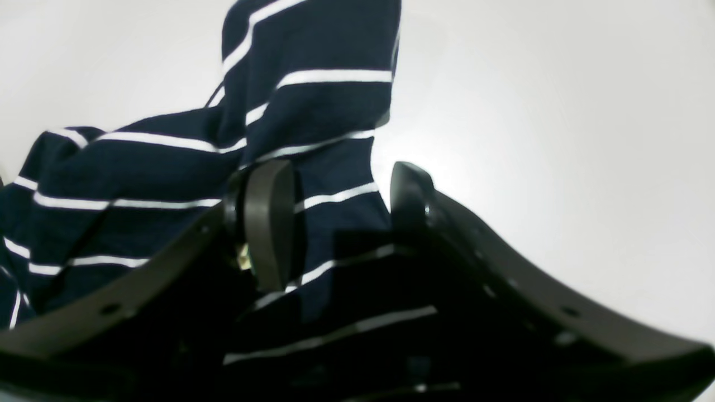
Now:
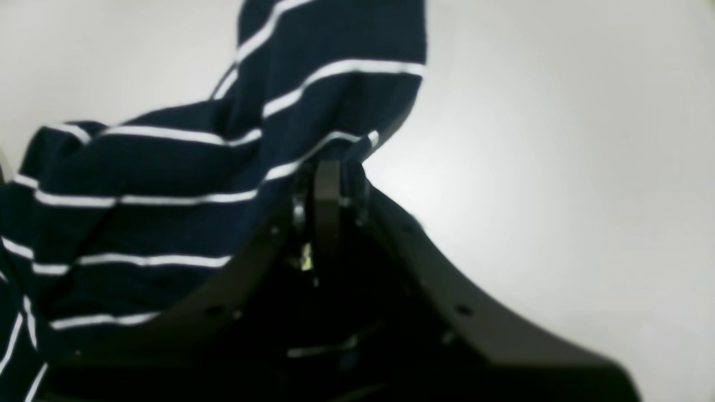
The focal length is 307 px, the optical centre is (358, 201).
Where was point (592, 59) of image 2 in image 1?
[571, 35]
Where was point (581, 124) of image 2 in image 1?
[563, 100]
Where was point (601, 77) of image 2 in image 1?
[581, 53]
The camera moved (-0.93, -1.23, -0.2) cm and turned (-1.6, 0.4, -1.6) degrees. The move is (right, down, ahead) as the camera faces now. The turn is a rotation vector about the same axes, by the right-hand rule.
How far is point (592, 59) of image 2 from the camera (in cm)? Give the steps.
In image 1: (571, 35)
Lens distortion: small
Without the rotation = (571, 35) rotated by (1.6, -0.4, 1.6) degrees = (576, 31)
Disparity in y = 31 - 59 = -28 px
Pixels from centre = 31 - 201 = -170 px
Depth = (focal length * move down - pixels from centre * move ahead) / disparity = (307 * (-1.23) - (-170) * (-0.2)) / (-28) = (-377.61 - 34) / (-28) = -411.61 / (-28) = 14.7 cm
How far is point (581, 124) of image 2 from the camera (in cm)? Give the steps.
In image 1: (563, 100)
Lens distortion: small
Without the rotation = (563, 100) rotated by (1.6, -0.4, 1.6) degrees = (565, 97)
Disparity in y = 97 - 124 = -27 px
Pixels from centre = 97 - 201 = -104 px
Depth = (focal length * move down - pixels from centre * move ahead) / disparity = (307 * (-1.23) - (-104) * (-0.2)) / (-27) = (-377.61 - 20.8) / (-27) = -398.41 / (-27) = 14.8 cm
